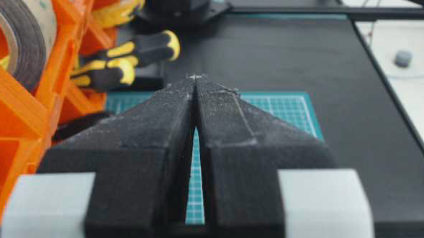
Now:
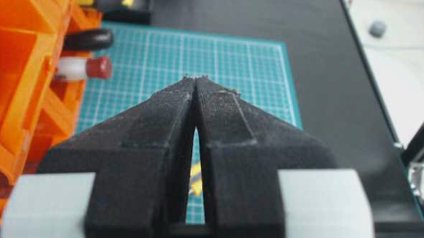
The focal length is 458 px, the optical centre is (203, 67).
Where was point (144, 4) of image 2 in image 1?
[155, 69]
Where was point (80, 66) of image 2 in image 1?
hidden
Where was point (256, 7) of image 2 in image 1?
[272, 58]
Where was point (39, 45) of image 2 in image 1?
[21, 153]
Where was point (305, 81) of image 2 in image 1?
[335, 133]
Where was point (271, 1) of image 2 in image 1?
[287, 49]
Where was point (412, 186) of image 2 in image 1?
out of view
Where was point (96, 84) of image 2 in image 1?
hidden
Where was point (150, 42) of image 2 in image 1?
hidden
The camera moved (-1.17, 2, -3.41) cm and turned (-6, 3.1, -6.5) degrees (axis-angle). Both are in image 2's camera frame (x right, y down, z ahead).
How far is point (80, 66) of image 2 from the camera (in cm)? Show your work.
In image 1: hidden, so can't triangulate
Depth ~ 36.5 cm
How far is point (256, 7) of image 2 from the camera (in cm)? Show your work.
In image 1: (272, 58)
Lens distortion: small
Without the rotation = (272, 58) rotated by (6, -3.1, 6.5) degrees = (251, 17)
Parallax in y = 17 - 7 = 10 px
Pixels from centre = 17 - 67 = -50 px
Depth = (focal length * move down - pixels from centre * move ahead) / parallax = (458 * 2 - (-50) * (-3.41)) / 10 = (916 - 170.5) / 10 = 745.5 / 10 = 74.5 cm
